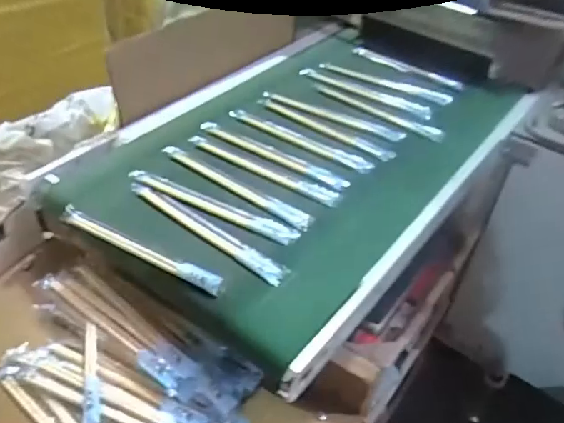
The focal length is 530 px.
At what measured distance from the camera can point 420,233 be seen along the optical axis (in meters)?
0.643

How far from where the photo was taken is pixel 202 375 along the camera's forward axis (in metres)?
0.550

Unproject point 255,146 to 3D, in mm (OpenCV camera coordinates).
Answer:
(-37, -90, 730)

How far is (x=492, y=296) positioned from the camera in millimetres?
1008

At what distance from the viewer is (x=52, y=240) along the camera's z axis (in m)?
0.734

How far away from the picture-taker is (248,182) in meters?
0.673

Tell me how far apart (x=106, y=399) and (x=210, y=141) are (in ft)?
1.162

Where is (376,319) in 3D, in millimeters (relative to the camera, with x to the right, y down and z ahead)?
(116, 132, 646)

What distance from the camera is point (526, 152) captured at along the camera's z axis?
0.801 metres

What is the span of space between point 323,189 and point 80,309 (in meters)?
0.324

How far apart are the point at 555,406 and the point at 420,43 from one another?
759 millimetres

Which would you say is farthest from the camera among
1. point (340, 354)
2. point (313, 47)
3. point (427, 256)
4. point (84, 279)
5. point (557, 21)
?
point (313, 47)

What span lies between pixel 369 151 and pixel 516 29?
1.225 feet

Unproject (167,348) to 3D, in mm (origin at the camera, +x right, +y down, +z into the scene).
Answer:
(-124, 148, 568)

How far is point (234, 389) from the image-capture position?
57.8 cm

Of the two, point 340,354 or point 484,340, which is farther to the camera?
point 484,340

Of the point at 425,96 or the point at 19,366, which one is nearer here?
the point at 19,366

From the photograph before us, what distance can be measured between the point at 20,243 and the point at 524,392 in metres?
0.995

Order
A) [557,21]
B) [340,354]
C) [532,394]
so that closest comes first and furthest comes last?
1. [340,354]
2. [557,21]
3. [532,394]

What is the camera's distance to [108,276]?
644 millimetres

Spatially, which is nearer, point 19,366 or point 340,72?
point 19,366

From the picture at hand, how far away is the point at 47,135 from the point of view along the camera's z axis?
3.325 feet

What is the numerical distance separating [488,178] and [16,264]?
70.0cm
